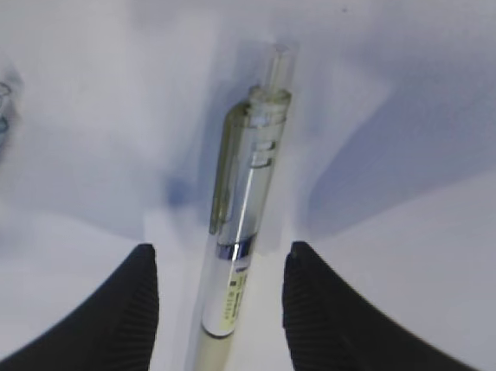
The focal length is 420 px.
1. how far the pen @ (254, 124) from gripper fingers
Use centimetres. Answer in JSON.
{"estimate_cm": 3.9}
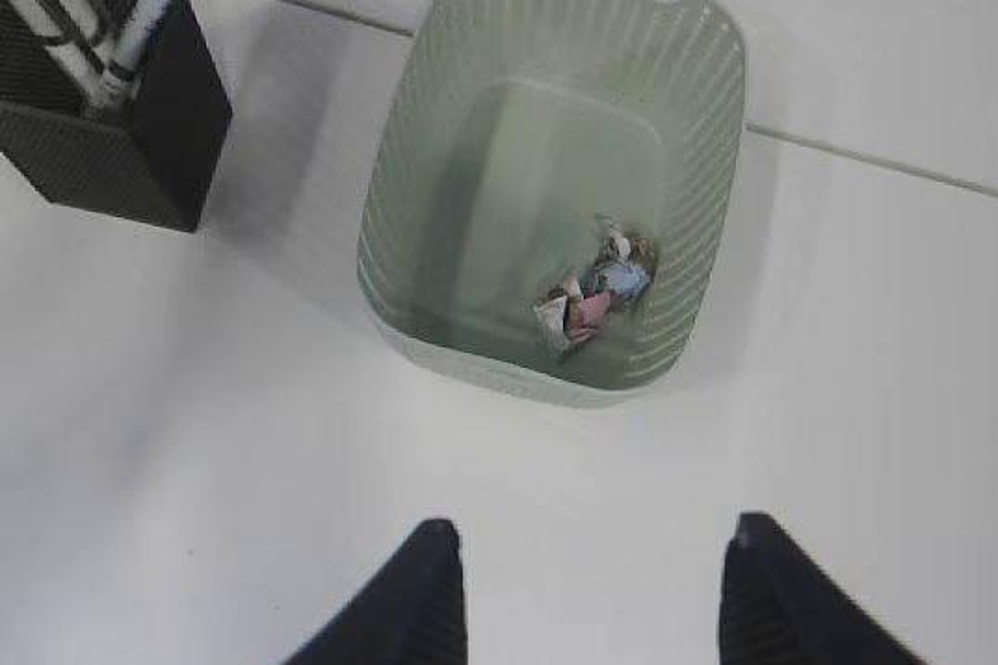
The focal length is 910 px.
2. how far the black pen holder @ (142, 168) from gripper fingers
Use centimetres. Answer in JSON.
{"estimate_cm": 34.5}
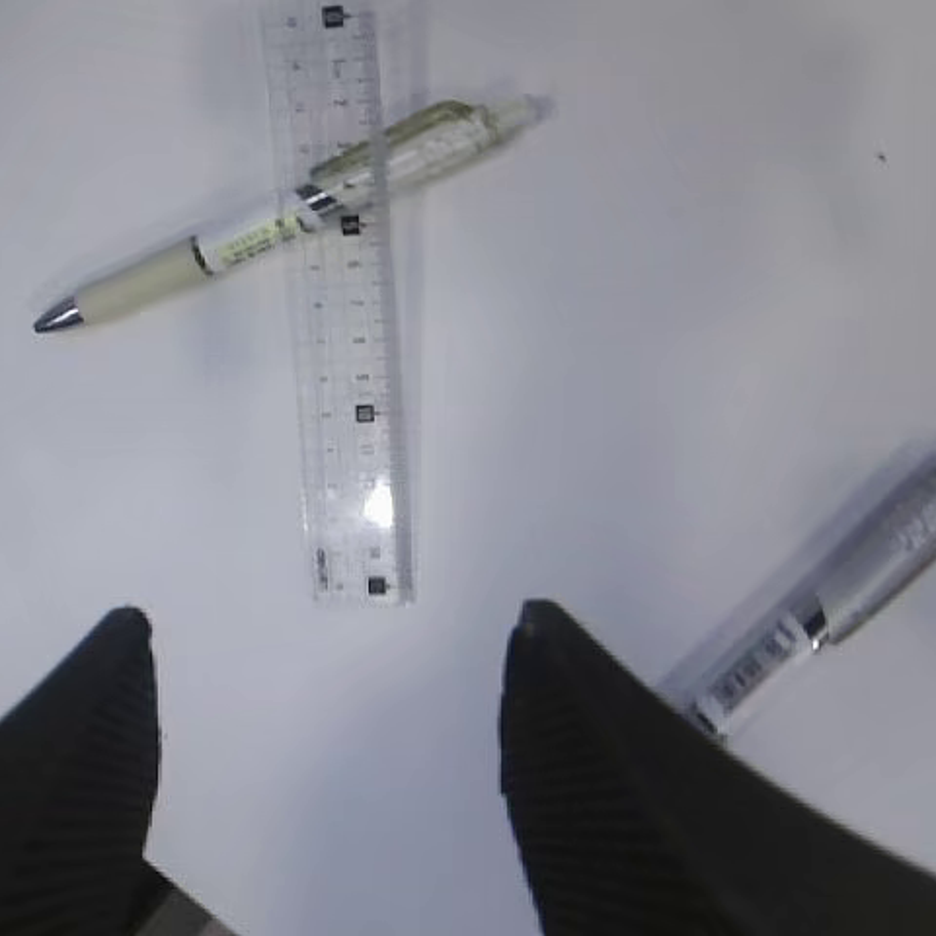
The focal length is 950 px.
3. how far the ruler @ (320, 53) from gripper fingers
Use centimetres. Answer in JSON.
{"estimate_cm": 17.7}
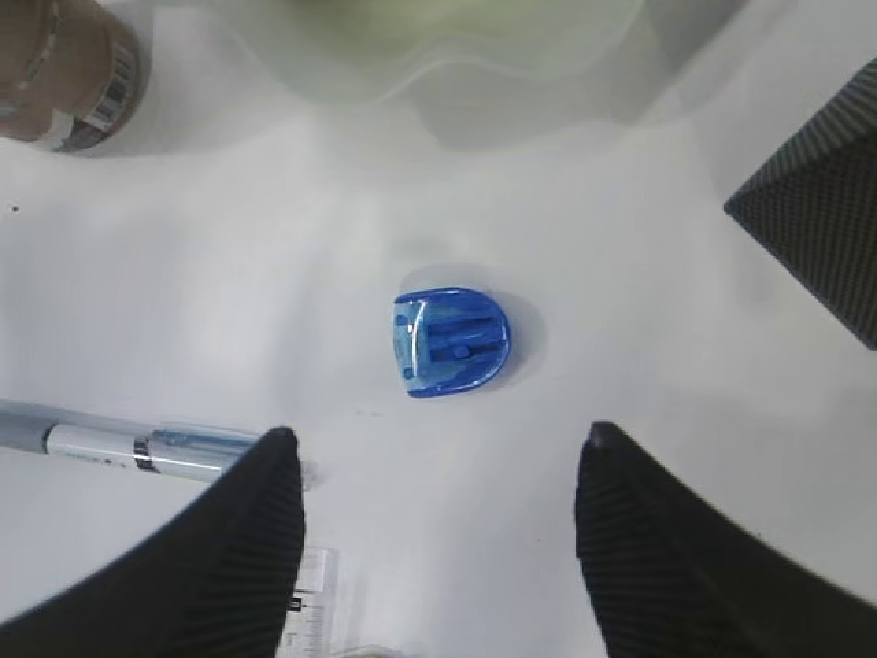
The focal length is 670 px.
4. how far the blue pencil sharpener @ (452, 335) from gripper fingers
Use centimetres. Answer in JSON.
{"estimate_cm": 10.9}
